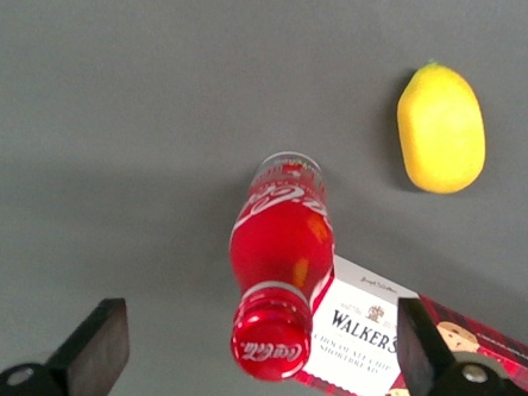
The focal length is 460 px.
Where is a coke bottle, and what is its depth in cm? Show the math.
Position in the image: (282, 238)
Edges: (232, 266), (332, 266)
Apparent size = 332 - 232 = 100 px
True size ≈ 4.6 cm
Depth = focal length × true size / apparent size = 460 × 4.6 / 100 = 21.2 cm
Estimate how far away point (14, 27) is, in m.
0.310
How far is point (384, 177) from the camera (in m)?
0.330
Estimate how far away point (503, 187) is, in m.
0.331
